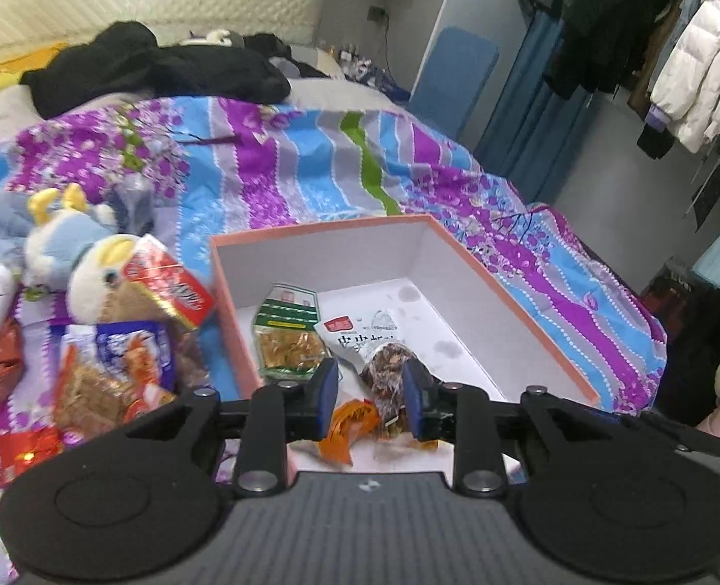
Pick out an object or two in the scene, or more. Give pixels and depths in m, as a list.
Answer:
- orange packet [349, 423]: 0.345 m
- shrimp pack [377, 351]: 0.419 m
- pink-edged box [524, 316]: 0.412 m
- bed [320, 163]: 0.709 m
- green-label snack pack [290, 336]: 0.439 m

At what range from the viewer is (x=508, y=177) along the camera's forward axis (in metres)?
2.236

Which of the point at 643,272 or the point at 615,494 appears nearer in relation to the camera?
the point at 615,494

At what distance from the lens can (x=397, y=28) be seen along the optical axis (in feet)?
5.595

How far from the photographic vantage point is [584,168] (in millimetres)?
1930

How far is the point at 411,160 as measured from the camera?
2.685 feet

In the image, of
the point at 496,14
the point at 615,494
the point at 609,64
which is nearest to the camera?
the point at 615,494

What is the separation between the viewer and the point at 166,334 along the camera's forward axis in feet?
1.052

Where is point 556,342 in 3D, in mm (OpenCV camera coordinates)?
(320, 84, 558)

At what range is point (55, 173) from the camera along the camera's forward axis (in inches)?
16.78

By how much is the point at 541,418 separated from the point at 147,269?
36.7 centimetres

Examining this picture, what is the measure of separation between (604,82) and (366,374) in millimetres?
1426

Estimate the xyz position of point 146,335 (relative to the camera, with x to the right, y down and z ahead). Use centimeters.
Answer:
(-20.7, 4.4, 32.7)

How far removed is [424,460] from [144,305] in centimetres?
32.9

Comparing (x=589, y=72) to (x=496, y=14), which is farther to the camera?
(x=496, y=14)

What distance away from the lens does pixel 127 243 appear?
35.0cm

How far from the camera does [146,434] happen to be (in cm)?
7.5

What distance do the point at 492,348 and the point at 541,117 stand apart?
2.053 meters
